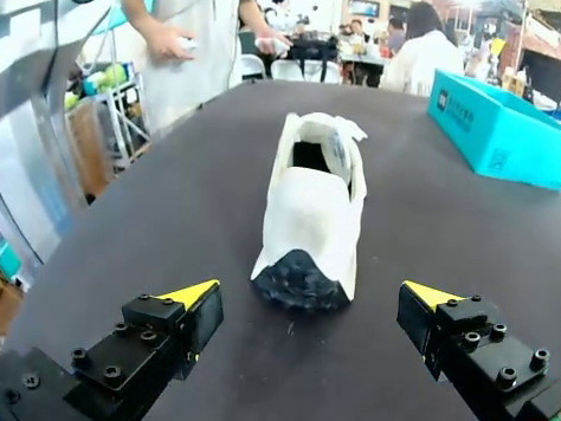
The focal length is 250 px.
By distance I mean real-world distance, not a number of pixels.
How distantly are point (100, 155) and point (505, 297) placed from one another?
2.32 m

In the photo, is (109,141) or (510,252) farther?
(109,141)

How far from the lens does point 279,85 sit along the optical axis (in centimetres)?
79.8

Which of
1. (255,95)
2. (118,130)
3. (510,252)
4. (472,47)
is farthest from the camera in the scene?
(472,47)

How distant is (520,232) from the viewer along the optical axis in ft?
0.78

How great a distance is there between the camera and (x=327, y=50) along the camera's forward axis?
1173 millimetres

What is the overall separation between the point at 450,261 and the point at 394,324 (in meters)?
0.11

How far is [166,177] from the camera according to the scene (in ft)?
1.20

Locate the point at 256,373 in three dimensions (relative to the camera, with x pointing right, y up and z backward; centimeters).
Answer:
(-2.2, -12.4, -16.1)

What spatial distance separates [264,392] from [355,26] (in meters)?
3.82

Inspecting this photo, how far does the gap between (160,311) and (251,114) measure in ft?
1.85

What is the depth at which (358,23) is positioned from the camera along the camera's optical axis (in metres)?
2.72

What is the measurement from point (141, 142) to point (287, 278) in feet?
7.22

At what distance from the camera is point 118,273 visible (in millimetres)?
229

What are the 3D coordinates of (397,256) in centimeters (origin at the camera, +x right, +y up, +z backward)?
(12.1, -5.0, -24.0)

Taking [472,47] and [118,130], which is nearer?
[118,130]

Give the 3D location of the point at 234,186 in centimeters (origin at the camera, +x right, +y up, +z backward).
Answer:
(-6.4, 3.3, -34.3)

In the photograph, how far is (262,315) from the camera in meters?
0.20

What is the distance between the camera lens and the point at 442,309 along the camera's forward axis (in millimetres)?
66

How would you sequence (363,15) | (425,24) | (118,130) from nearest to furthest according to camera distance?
(425,24), (118,130), (363,15)

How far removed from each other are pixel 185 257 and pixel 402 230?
24.7 centimetres

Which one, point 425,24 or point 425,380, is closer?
point 425,380

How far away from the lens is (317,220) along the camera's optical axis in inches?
5.60
